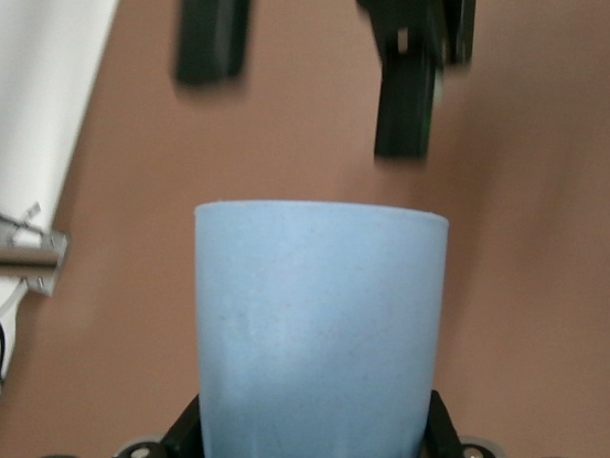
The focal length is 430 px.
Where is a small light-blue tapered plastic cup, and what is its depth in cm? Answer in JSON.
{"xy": [321, 293], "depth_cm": 9.6}
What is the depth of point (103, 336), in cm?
55.7
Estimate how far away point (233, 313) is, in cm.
10.0
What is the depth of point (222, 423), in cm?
10.9
